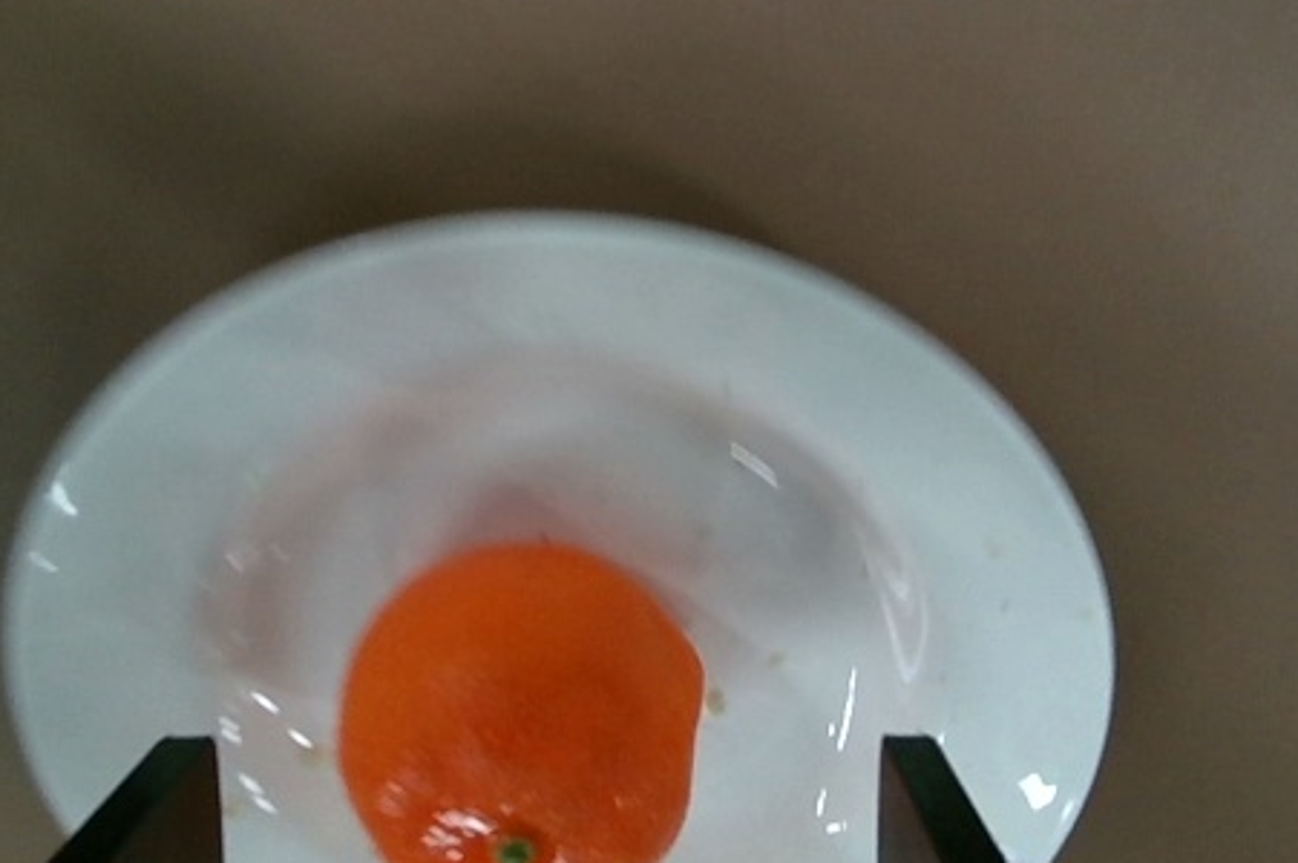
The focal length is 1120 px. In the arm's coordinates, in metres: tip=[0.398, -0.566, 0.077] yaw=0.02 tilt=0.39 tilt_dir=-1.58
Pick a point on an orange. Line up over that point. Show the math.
Orange: at (519, 714)
Going straight down, the gripper lands at: (571, 516)
Offset right in the picture ≈ -0.007 m
Offset up in the picture ≈ -0.012 m
Picture right, in the arm's axes = (cos(yaw), sin(yaw)) = (cos(0.02), sin(0.02)) = (1.000, 0.020)
Picture up, in the arm's axes = (-sin(yaw), cos(yaw)) = (-0.020, 1.000)
Move = offset right · picture right + offset up · picture up = -0.007 · (1.000, 0.020) + (-0.012) · (-0.020, 1.000) = (-0.007, -0.012) m
New position = tip + move = (0.398, -0.566) + (-0.007, -0.012) = (0.391, -0.578) m
Length of the move = √((-0.007)² + (-0.012)²) = 0.014 m
Lined up before moving (within 0.02 m)? 0.014 < 0.02, so yes
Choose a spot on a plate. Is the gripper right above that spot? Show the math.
Plate: at (674, 398)
Going straight down, the gripper lands at: (571, 516)
Offset right in the picture ≈ 0.019 m
Offset up in the picture ≈ 0.025 m
Picture right, in the arm's axes = (cos(yaw), sin(yaw)) = (cos(0.02), sin(0.02)) = (1.000, 0.020)
Picture up, in the arm's axes = (-sin(yaw), cos(yaw)) = (-0.020, 1.000)
Move = offset right · picture right + offset up · picture up = 0.019 · (1.000, 0.020) + 0.025 · (-0.020, 1.000) = (0.018, 0.025) m
New position = tip + move = (0.398, -0.566) + (0.018, 0.025) = (0.416, -0.541) m
Length of the move = √(0.018² + 0.025²) = 0.031 m
Lined up (within 0.02 m)? 0.031 ≥ 0.02, so no
